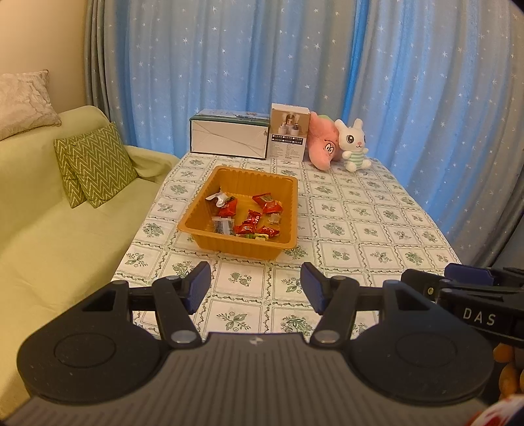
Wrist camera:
Does the orange plastic tray fit in 9 centimetres of space side to side?

no

Can you tell me whether the pink plush at pixel x=323, y=133 or the orange plastic tray is closer to the camera?

For the pink plush at pixel x=323, y=133 versus the orange plastic tray, closer to the camera is the orange plastic tray.

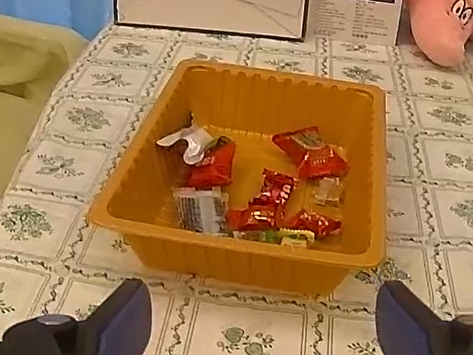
Does the orange tray fit in 8.7 centimetres of space side to side?

no

